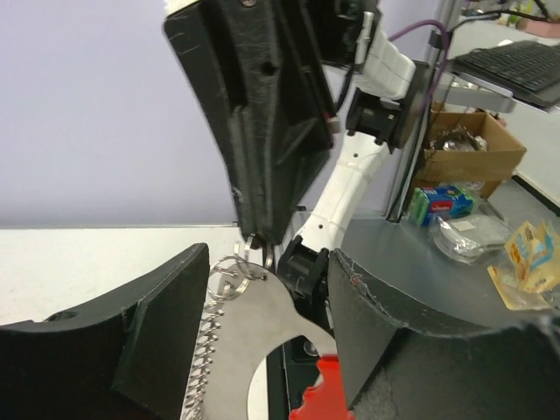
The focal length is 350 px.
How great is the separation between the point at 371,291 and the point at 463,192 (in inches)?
32.25

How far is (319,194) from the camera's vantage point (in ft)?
2.751

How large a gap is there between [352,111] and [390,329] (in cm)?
44.4

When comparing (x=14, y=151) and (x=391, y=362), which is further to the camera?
(x=14, y=151)

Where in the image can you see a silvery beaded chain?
[203, 350]

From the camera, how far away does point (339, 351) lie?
120mm

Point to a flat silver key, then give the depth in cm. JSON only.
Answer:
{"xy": [254, 341], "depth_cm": 19.2}

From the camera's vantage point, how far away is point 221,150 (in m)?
0.174

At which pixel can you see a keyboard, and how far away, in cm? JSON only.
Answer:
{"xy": [516, 61], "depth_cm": 54.5}

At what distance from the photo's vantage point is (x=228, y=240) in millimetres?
759

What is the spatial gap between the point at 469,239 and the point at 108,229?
77.8cm

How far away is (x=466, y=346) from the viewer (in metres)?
0.042

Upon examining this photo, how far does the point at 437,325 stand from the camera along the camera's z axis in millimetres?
68

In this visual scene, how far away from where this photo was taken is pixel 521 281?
0.603 metres

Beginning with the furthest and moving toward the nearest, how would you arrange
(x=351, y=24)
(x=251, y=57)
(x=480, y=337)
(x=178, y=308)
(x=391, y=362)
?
(x=351, y=24), (x=251, y=57), (x=178, y=308), (x=391, y=362), (x=480, y=337)

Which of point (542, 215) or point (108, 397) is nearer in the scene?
point (108, 397)

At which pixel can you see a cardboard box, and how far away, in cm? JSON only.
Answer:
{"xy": [464, 144], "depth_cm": 93.6}

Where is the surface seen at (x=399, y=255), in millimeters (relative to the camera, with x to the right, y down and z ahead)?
(261, 90, 740)

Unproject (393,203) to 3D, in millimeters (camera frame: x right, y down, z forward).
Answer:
(274, -25, 820)

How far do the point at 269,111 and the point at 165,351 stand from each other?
11.0 centimetres

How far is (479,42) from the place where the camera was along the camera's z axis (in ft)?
8.312
